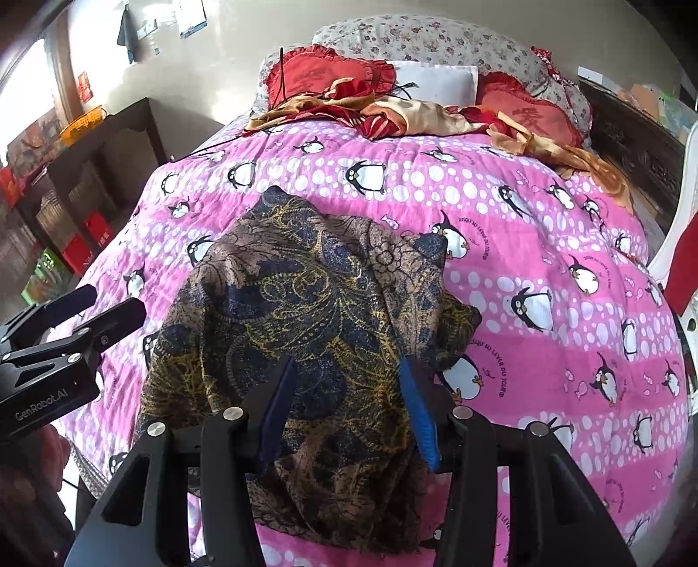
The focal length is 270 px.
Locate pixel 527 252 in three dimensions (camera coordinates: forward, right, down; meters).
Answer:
(0.236, 0.187, -0.042)

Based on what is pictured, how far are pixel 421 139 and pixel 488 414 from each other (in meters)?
0.378

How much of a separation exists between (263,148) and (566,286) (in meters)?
0.458

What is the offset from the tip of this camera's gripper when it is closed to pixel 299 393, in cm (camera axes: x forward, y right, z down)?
(2.7, -3.2, 2.6)

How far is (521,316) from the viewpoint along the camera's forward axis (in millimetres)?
210

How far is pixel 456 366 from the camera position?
0.191 meters

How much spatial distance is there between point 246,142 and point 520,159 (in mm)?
450

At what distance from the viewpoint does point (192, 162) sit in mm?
395

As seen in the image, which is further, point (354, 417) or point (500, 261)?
point (500, 261)

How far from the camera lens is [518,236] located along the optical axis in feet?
0.805

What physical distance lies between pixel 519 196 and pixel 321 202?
0.251m

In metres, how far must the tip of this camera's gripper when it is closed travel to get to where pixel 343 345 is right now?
0.041

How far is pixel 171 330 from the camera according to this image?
0.164m

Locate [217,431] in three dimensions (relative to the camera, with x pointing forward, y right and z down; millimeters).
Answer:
(64, -38, 40)

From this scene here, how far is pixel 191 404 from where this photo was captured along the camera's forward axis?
14.9 centimetres

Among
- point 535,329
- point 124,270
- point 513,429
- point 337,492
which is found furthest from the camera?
point 124,270

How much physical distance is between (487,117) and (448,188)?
295mm

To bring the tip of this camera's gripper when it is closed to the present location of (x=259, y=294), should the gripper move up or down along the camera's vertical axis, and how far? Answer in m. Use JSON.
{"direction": "up", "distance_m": 0.035}

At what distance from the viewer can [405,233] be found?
0.888ft

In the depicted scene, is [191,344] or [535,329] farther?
[535,329]

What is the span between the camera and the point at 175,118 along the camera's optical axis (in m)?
1.113

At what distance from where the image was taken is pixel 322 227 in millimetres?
232

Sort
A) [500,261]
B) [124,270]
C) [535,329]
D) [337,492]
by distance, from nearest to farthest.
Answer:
1. [337,492]
2. [535,329]
3. [500,261]
4. [124,270]

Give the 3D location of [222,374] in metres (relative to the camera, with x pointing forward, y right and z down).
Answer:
(0.158, -0.084, 0.054)

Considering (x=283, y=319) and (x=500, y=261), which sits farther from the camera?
(x=500, y=261)

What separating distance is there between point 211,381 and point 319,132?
1.267 ft

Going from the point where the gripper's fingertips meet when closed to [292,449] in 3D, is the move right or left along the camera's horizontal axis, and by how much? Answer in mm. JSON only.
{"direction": "left", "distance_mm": 35}
